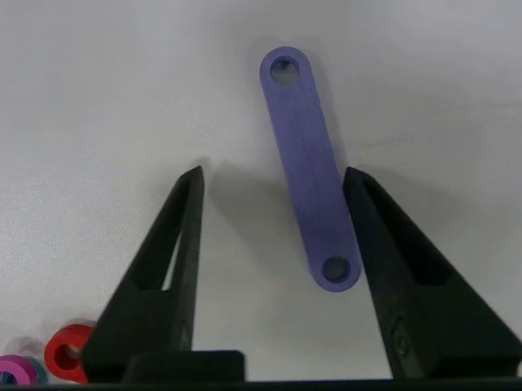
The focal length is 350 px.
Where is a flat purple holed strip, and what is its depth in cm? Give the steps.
Location: (310, 171)
Endpoints: (280, 47), (341, 291)
Size in the image = sqrt((341 - 280)**2 + (291 - 47)**2) = 252 px
Real size ~ 8.9 cm
Depth = focal length * real size / size in the image = 350 * 8.9 / 252 = 12.4 cm
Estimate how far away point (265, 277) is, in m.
0.135
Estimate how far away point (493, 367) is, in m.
0.061
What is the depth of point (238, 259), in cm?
13.5
